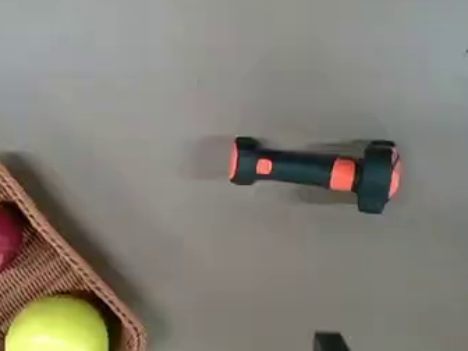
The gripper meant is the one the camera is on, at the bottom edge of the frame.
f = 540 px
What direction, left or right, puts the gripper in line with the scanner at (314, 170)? Right, no doubt.
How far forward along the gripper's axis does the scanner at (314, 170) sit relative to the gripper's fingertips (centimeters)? 40.1 cm along the approach axis.
